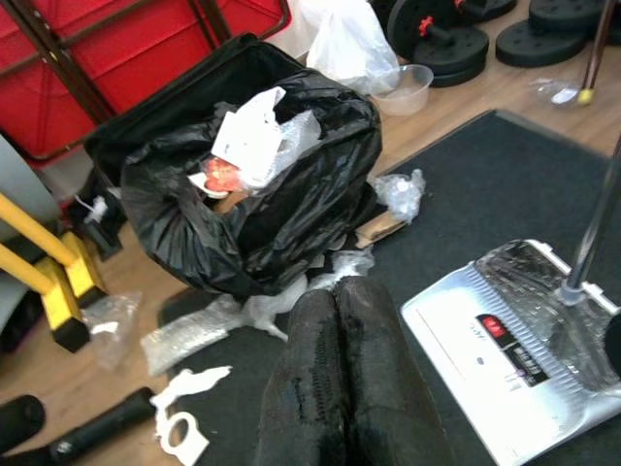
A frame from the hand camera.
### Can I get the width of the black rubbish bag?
Looks like 49.1 cm.

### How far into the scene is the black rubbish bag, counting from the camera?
I'd estimate 72.2 cm.

